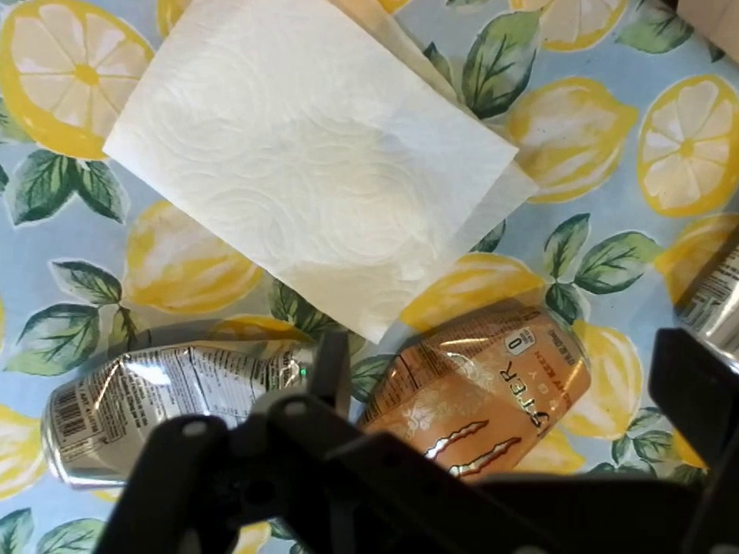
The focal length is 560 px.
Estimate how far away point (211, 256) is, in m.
0.320
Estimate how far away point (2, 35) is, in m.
0.276
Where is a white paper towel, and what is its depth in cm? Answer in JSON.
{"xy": [283, 129], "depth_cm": 30.2}
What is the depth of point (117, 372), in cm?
30.2
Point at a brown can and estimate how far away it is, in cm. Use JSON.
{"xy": [482, 385], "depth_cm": 31.6}
